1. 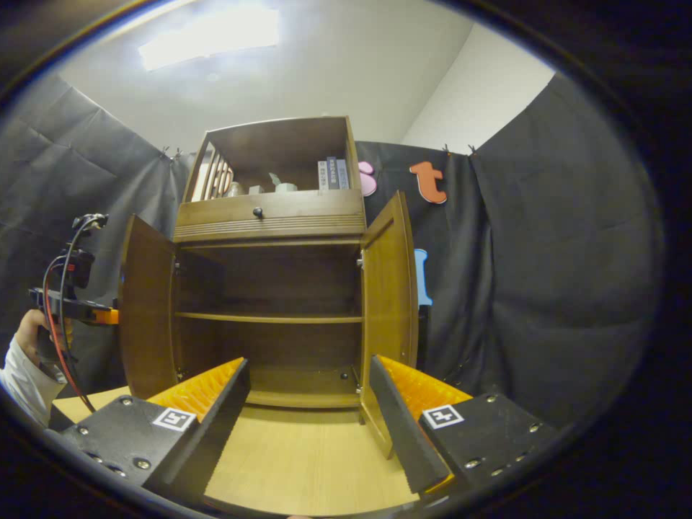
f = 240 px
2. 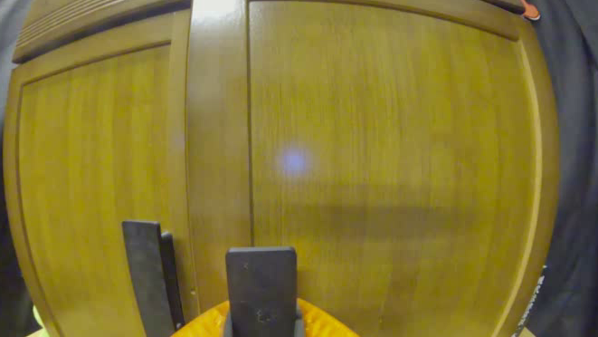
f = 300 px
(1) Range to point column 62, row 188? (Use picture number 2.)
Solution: The depth is 8.3 in.
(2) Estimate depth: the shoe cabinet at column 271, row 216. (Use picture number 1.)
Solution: Around 23.6 in.
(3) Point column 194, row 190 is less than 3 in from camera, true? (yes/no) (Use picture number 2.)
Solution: No.
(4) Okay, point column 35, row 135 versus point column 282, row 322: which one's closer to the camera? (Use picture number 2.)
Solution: Looks like point column 282, row 322.
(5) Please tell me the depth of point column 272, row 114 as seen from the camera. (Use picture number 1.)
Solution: Looks like 75.7 in.
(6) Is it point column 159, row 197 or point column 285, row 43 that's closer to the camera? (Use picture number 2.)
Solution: That's point column 285, row 43.
